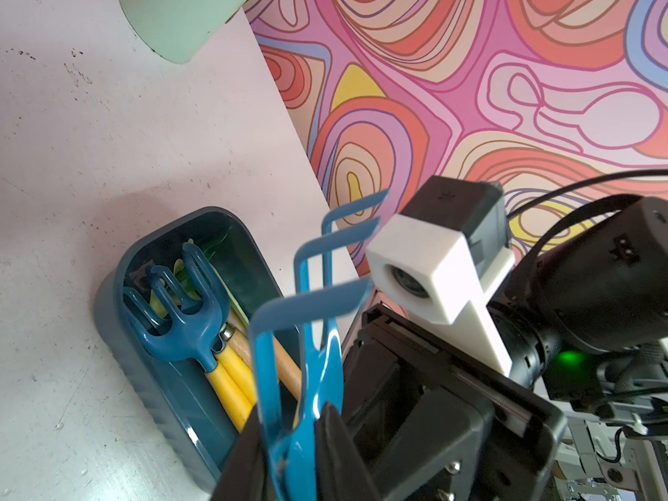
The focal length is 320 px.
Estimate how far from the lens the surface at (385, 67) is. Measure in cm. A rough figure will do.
It's roughly 62cm from the lens.
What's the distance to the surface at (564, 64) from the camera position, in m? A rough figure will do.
Roughly 0.55m.
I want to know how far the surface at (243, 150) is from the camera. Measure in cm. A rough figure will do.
48cm from the camera.
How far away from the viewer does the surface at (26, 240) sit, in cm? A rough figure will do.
Approximately 21cm.
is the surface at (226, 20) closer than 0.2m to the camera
No
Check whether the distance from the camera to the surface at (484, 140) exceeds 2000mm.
No
